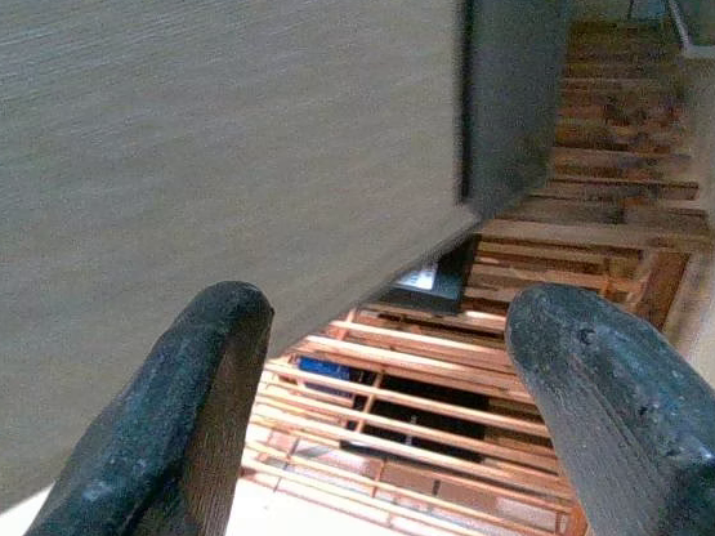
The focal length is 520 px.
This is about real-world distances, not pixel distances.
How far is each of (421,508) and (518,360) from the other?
0.80 meters

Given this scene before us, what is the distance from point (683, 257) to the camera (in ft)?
1.16

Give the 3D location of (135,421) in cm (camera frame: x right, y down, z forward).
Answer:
(-2.6, 1.8, 6.0)

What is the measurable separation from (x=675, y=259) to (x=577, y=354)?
0.34 meters

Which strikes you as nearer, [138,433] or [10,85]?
[138,433]

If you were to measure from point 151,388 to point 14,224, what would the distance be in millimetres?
140

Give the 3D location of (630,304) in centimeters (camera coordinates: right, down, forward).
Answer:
(21.9, 2.9, 41.6)

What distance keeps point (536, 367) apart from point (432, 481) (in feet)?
2.61

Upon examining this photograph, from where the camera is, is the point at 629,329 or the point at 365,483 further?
the point at 365,483

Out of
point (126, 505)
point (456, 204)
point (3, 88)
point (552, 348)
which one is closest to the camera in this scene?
point (126, 505)

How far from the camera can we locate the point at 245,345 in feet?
0.28

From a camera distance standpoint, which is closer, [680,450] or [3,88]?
[680,450]

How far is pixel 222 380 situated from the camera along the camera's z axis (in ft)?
0.23

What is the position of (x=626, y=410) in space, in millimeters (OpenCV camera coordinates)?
(34, 18, 65)

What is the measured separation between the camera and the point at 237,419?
0.08m

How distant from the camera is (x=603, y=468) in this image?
0.236 feet

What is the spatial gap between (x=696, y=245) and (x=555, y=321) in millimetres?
328

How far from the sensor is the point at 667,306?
384 millimetres

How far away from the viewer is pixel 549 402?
0.09 metres

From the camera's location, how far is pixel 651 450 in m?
0.06

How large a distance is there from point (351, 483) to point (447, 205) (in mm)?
664

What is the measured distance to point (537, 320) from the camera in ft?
0.29

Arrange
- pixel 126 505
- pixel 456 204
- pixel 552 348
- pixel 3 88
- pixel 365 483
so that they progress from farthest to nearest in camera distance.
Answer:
1. pixel 365 483
2. pixel 456 204
3. pixel 3 88
4. pixel 552 348
5. pixel 126 505
